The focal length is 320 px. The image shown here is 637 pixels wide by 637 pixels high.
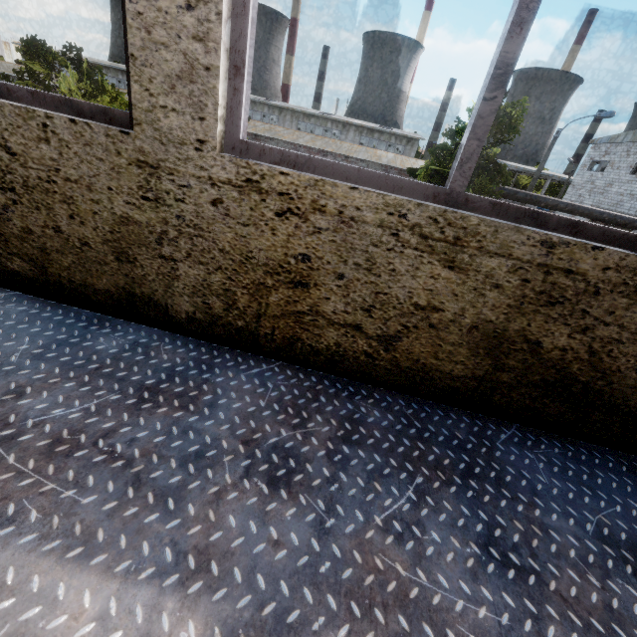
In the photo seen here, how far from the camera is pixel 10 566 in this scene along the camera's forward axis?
0.78m

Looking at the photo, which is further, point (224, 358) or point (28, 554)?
point (224, 358)

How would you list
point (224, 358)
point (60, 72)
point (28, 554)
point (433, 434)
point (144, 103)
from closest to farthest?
1. point (28, 554)
2. point (144, 103)
3. point (433, 434)
4. point (224, 358)
5. point (60, 72)

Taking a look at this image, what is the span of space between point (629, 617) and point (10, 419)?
2088mm

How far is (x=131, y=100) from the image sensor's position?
1220 mm

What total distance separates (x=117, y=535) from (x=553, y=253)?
174 cm

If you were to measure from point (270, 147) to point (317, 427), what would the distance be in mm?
1169

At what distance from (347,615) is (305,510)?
0.93 ft

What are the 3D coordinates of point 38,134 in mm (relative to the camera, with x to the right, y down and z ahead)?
(-1173, -769, 1333)

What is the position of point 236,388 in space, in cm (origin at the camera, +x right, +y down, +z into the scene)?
(-37, 32, 145)

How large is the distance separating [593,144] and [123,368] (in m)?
47.8

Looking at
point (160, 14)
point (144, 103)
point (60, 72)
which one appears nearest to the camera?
point (160, 14)

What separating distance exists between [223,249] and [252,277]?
18 centimetres

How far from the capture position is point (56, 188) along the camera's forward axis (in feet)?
4.69

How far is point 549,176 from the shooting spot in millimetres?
50562

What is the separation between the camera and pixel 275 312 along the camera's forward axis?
5.09 ft

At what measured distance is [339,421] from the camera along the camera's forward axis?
4.61 ft

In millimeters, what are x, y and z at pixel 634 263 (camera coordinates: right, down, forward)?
(1206, -211, 1216)

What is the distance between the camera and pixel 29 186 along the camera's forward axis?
1445 millimetres

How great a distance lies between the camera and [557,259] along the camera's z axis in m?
1.25

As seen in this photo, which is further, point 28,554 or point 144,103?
point 144,103

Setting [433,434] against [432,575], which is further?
[433,434]

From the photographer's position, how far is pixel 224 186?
132cm
